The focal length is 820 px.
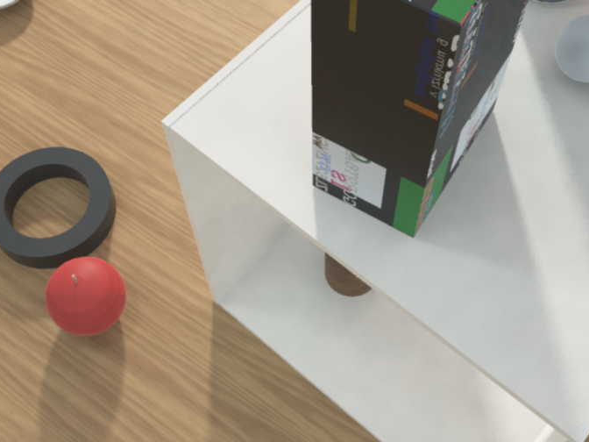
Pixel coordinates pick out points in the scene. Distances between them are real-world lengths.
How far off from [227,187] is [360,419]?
21.7 cm

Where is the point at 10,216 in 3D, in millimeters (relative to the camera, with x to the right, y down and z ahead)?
(-257, -4, 741)

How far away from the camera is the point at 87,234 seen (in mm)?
709

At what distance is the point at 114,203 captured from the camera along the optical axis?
0.742 metres

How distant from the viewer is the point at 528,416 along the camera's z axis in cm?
64.2

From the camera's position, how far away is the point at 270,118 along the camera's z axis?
47.0 cm

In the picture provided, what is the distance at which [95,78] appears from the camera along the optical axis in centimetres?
82.0

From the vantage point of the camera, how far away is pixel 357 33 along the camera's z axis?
0.322 meters

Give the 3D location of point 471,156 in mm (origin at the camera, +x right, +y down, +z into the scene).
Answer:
(99, -36, 454)

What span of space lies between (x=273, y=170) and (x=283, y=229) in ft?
0.870

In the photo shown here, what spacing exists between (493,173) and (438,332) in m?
0.100

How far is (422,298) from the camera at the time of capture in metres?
0.415

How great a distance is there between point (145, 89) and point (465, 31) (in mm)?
559

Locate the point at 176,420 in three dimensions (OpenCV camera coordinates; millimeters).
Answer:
(-94, 159, 654)

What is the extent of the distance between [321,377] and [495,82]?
0.320m

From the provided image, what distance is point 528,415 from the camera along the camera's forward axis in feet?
2.109

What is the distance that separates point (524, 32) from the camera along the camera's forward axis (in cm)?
49.6

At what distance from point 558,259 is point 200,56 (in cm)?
50.5
